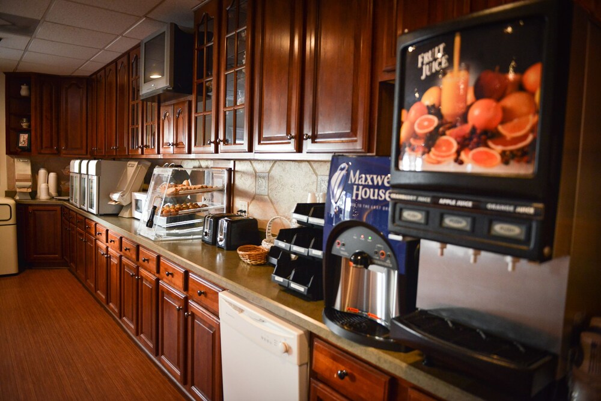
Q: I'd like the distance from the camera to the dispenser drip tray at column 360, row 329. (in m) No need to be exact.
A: About 1.9 m from the camera.
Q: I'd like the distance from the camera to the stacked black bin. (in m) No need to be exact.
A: About 2.3 m from the camera.
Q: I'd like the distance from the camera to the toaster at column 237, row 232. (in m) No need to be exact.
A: About 3.2 m from the camera.
